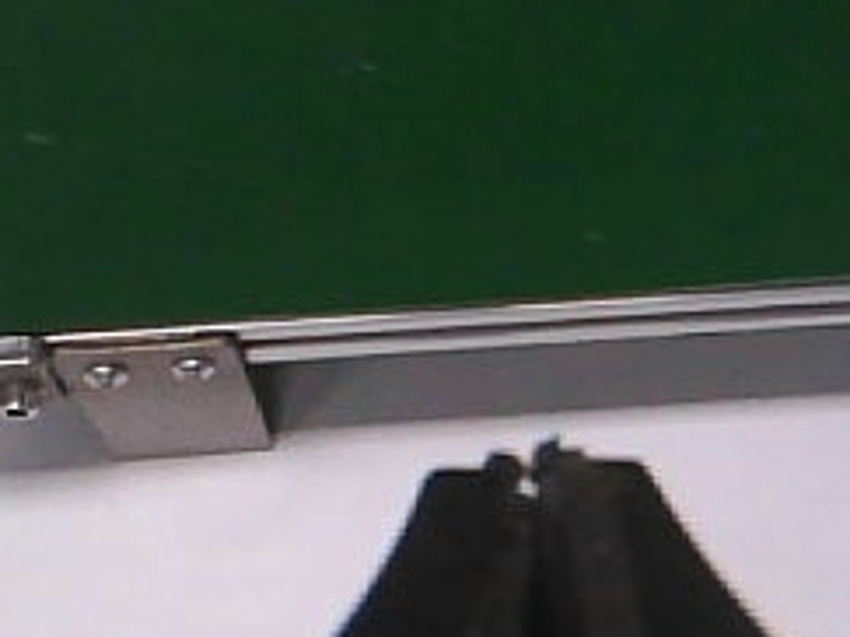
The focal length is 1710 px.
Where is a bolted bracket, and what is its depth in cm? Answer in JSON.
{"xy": [152, 393], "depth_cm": 32.8}
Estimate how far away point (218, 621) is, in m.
0.354
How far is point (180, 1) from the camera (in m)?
0.335
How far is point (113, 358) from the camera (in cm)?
31.0
